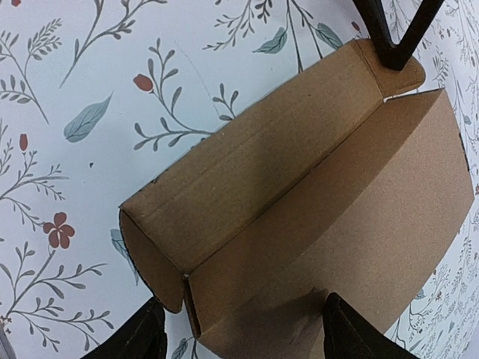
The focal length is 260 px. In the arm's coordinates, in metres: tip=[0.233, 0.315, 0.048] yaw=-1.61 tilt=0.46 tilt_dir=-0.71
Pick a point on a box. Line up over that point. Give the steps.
Box: at (334, 187)
Going straight down, the gripper lands at: (243, 309)
Gap right in the picture ≈ 0.046 m
Gap up in the picture ≈ 0.046 m
Picture right, in the arm's axes = (cos(yaw), sin(yaw)) = (cos(-1.61), sin(-1.61)) = (-0.039, -0.999)
Picture up, in the arm's axes = (-sin(yaw), cos(yaw)) = (0.999, -0.039)
Move = gap right · picture right + gap up · picture up = 0.046 · (-0.039, -0.999) + 0.046 · (0.999, -0.039) = (0.044, -0.048) m
Goal = tip + move = (0.233, 0.315) + (0.044, -0.048) = (0.277, 0.267) m
Distance to move = √(0.044² + (-0.048)²) = 0.065 m
Lined up to begin with (within 0.02 m)? 0.065 ≥ 0.02, so no
